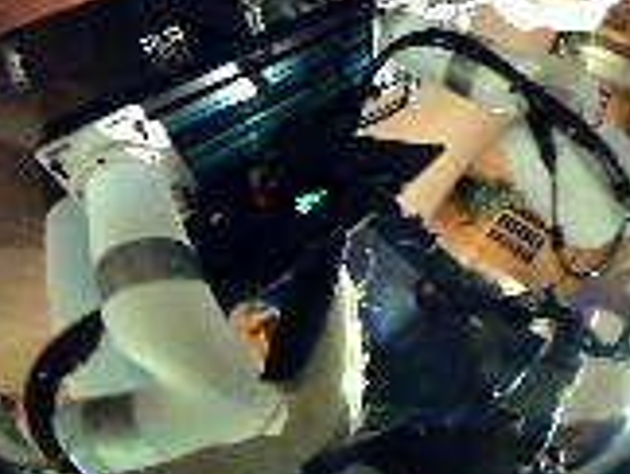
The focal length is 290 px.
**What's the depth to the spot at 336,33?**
Close to 12.8 in.

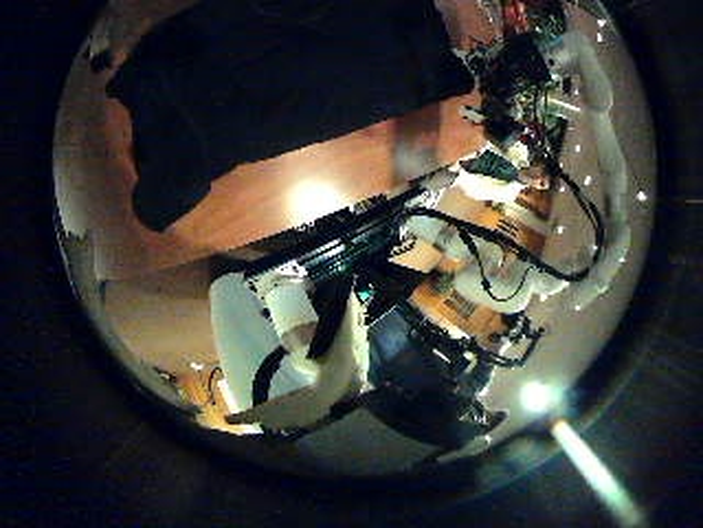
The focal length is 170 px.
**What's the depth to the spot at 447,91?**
Close to 11.5 in.

